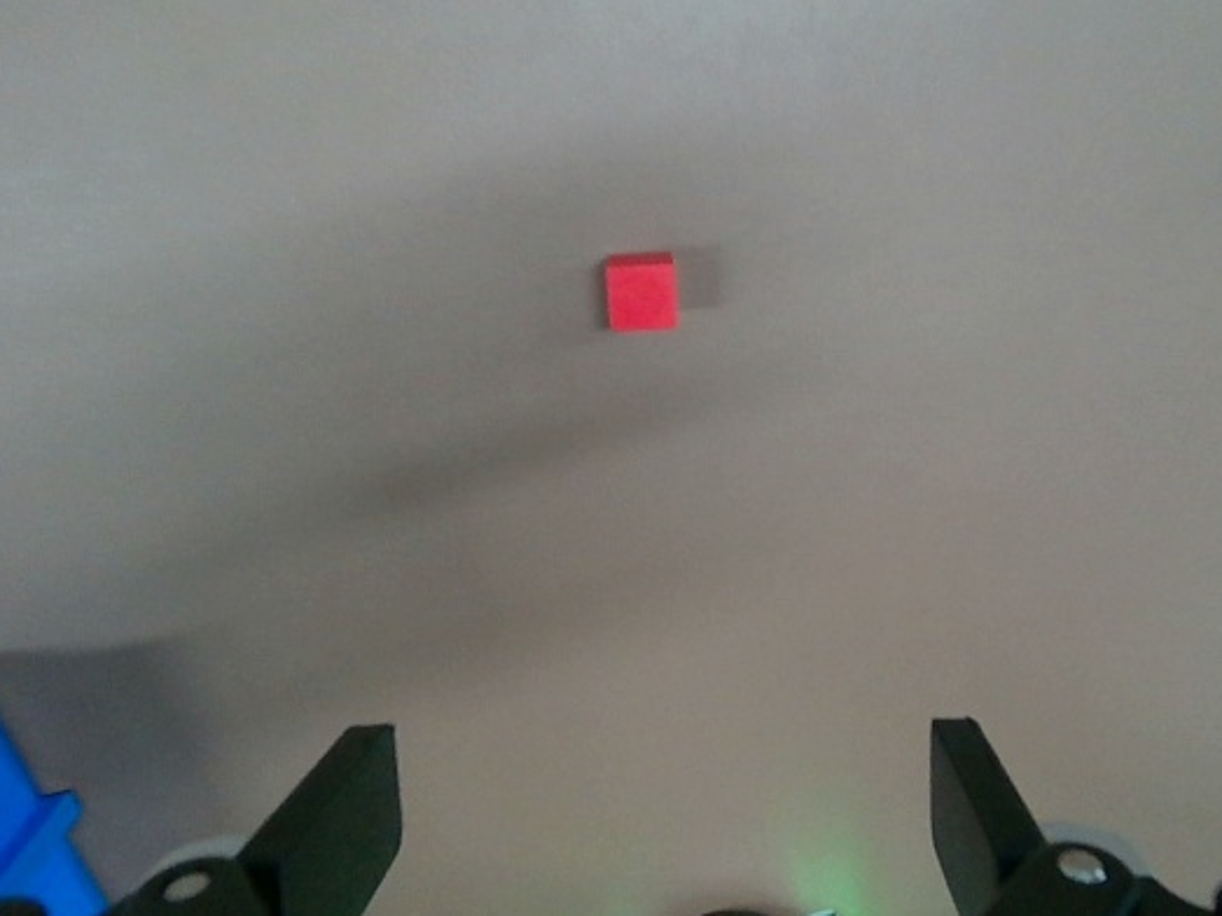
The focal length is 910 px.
the red cube aperture needed:
3.6 cm
range to the red cube:
48.3 cm
